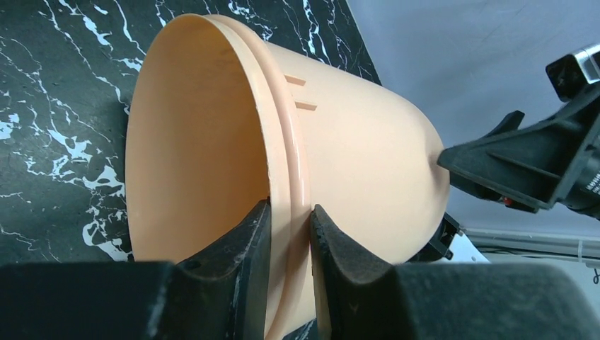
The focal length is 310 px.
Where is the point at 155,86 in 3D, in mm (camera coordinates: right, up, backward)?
(-114, 71, -248)

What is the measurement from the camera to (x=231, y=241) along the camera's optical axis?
9.8 cm

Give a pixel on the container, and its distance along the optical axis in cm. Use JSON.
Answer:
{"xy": [354, 142], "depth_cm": 18.0}

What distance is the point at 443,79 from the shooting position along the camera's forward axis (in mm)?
570

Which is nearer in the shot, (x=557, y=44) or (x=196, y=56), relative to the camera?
(x=196, y=56)

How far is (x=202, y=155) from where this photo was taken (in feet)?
0.875

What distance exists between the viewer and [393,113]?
0.225m

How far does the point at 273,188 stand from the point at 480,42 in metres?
0.535

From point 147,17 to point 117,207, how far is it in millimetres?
202

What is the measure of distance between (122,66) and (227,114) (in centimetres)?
14.2

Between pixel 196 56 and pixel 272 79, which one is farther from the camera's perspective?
pixel 196 56

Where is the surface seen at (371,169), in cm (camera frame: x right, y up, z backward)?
(4.7, 0.2, -18.7)

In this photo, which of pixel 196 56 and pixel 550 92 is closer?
pixel 196 56

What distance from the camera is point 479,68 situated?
0.524 m

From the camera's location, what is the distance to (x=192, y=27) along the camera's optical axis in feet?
0.630

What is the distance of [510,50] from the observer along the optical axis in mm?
483

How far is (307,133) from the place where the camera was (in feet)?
0.509

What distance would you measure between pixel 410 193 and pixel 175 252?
20.2 centimetres
